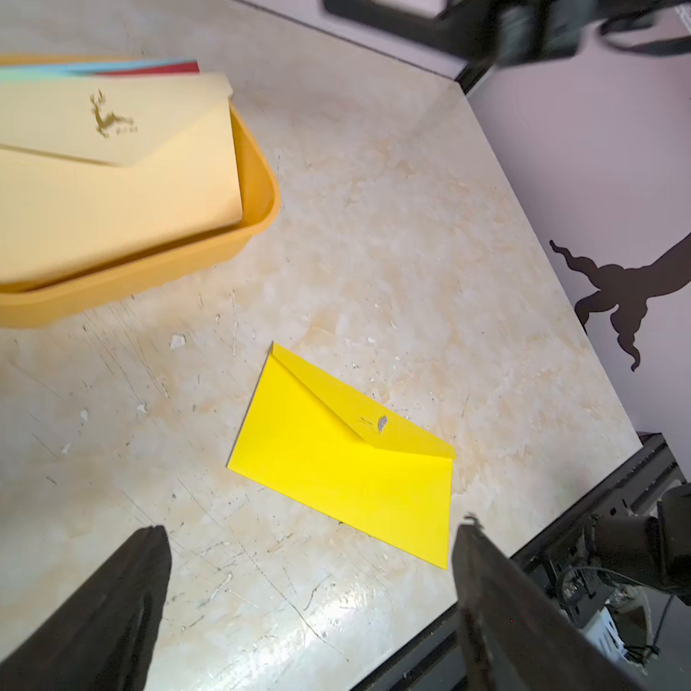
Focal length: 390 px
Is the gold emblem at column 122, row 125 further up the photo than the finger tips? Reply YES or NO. YES
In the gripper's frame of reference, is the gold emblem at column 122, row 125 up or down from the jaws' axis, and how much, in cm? up by 8.6 cm
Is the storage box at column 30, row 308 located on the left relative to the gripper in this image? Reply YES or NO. YES
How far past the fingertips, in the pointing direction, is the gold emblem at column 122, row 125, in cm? 23.1 cm
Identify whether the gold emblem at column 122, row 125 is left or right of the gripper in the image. left
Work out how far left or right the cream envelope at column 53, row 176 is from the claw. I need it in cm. left by 15.5 cm
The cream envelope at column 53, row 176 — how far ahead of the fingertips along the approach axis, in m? 0.195 m
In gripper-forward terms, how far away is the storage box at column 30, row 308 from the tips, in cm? 14.3 cm
